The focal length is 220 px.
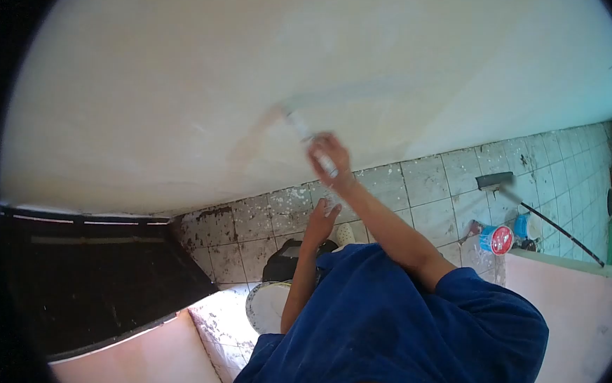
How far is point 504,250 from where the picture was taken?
0.886 m

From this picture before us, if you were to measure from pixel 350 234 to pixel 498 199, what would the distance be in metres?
1.138

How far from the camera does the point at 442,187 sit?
3.991 ft

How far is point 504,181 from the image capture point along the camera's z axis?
109.2 cm

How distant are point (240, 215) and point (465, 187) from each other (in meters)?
1.593

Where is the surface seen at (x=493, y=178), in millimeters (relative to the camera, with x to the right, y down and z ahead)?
(1362, -93, 1124)

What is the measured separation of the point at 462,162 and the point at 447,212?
0.373 m

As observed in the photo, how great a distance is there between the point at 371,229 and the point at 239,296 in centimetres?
143.2

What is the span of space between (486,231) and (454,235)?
0.268m

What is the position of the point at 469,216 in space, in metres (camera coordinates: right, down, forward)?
(1.102, 0.180, 1.152)

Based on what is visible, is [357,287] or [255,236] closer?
[357,287]

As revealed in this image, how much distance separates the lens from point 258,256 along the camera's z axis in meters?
1.468

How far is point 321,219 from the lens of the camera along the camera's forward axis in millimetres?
497

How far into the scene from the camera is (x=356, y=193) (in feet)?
1.321

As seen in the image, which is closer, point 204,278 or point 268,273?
point 268,273

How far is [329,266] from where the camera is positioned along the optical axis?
1.623 feet

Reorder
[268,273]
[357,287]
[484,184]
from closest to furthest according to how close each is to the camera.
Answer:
[357,287] < [268,273] < [484,184]

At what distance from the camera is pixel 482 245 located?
3.553ft

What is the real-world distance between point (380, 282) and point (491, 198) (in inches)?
55.43

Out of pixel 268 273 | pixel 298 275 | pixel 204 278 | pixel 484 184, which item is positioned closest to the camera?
pixel 298 275

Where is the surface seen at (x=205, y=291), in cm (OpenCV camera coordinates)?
(-84.4, 80.5, 149.1)

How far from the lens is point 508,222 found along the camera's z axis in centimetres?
103.5

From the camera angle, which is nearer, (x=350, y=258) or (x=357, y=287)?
(x=357, y=287)
